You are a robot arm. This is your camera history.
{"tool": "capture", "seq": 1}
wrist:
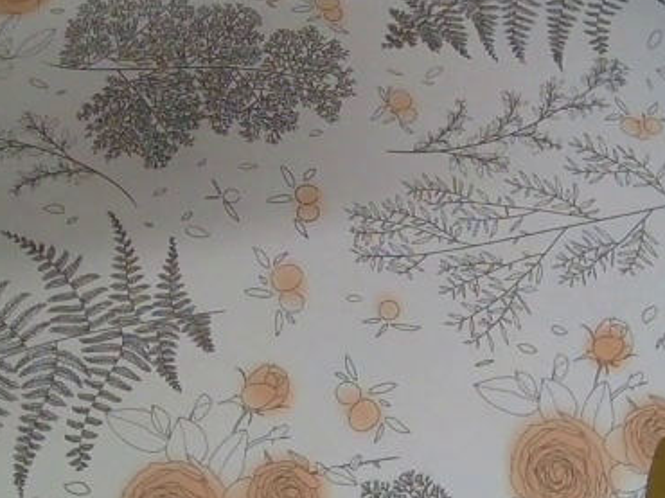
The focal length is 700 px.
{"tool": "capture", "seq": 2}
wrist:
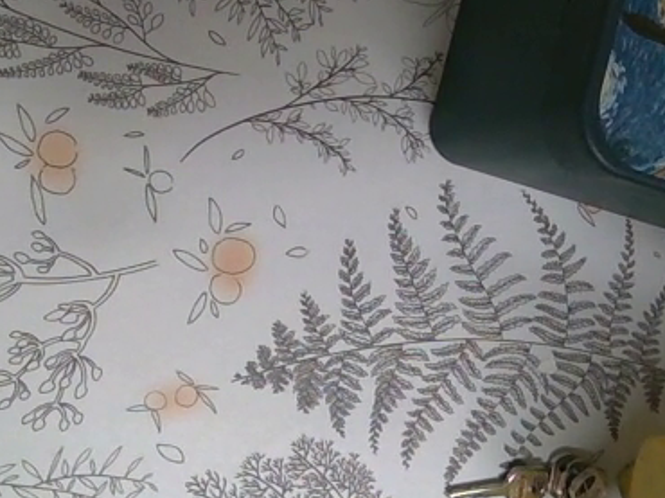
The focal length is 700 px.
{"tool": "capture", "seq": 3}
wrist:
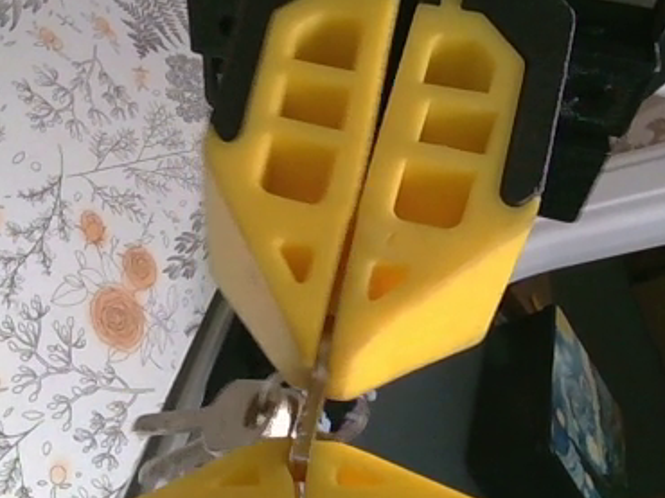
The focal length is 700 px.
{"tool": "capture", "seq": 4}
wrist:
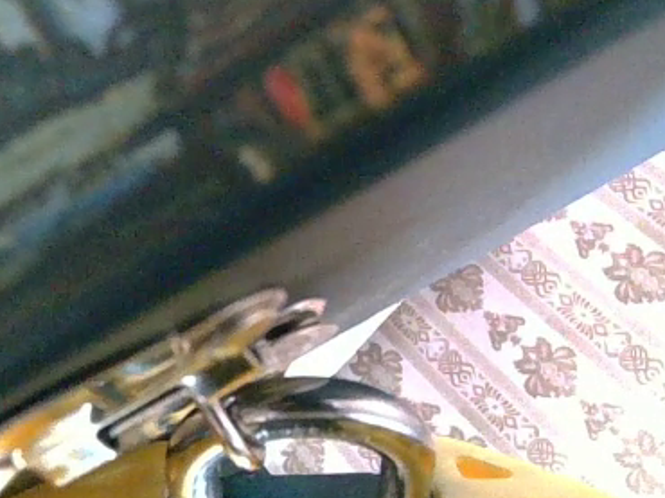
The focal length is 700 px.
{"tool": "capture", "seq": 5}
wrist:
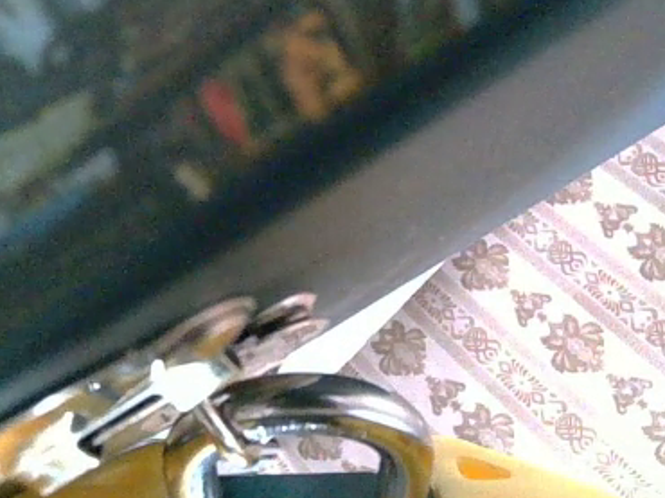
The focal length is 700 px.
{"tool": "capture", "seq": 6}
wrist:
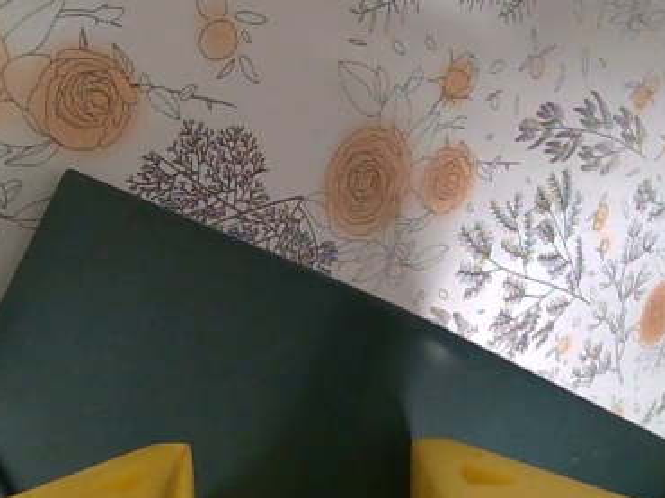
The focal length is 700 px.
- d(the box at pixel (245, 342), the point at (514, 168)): 22.2 cm.
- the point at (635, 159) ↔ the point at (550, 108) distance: 8.4 cm.
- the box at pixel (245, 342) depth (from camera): 10.5 cm.
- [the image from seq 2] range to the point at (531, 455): 24.8 cm.
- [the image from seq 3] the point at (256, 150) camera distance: 10.6 cm.
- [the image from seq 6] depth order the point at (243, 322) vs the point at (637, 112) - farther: The point at (637, 112).
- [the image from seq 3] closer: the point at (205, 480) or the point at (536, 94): The point at (205, 480).
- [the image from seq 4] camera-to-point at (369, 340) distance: 86.5 cm.
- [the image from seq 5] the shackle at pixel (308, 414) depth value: 6.8 cm.
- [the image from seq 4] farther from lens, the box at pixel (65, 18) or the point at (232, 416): The point at (232, 416).
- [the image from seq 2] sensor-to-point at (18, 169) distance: 18.4 cm.
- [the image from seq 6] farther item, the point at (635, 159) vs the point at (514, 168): The point at (635, 159).
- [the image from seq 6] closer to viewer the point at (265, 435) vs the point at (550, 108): The point at (265, 435).
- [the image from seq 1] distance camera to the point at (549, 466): 27.6 cm.
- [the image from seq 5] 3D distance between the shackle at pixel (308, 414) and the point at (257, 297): 1.4 cm.
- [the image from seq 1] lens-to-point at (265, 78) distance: 30.9 cm.
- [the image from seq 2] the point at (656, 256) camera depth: 25.6 cm.
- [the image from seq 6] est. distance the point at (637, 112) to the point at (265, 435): 31.6 cm.
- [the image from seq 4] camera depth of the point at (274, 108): 4.8 cm.
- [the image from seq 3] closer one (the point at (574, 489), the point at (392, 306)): The point at (392, 306).
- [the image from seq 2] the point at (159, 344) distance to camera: 20.2 cm.
